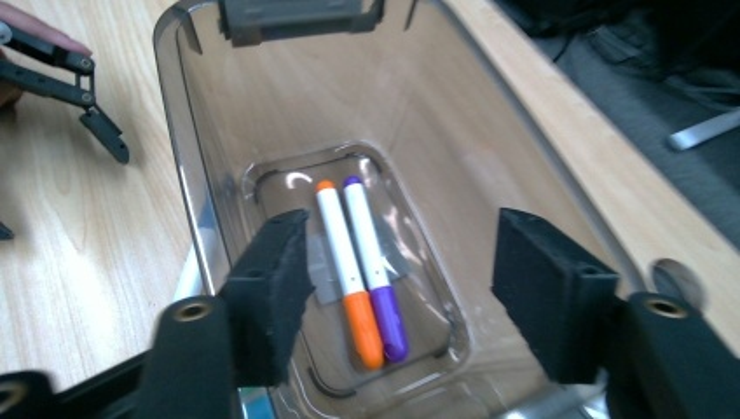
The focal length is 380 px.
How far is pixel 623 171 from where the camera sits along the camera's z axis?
36.4 cm

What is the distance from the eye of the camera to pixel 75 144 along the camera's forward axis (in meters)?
0.281

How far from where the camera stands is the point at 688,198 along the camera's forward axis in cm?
126.7

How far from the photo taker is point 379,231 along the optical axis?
0.948ft

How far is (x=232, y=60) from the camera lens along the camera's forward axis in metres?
0.221

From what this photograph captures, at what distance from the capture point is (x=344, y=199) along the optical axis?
29.6 cm

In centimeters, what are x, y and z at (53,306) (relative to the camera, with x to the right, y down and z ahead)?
(-19.2, 5.9, 22.8)

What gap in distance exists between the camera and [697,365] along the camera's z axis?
0.171 feet

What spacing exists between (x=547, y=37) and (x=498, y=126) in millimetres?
1653

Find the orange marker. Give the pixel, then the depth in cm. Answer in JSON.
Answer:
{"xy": [346, 269], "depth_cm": 25.1}

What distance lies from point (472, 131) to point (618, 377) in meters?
0.181

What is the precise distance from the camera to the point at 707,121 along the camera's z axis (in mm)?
1429

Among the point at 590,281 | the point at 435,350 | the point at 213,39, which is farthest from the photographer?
the point at 435,350

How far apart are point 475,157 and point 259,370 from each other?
194 millimetres

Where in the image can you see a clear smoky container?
(489, 131)

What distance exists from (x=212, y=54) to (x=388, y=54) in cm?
11.3

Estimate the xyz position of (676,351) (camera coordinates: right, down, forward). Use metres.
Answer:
(0.045, 0.021, 0.055)

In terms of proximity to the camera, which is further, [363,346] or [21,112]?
[21,112]

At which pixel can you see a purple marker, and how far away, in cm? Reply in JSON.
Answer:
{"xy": [376, 262], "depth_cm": 25.7}
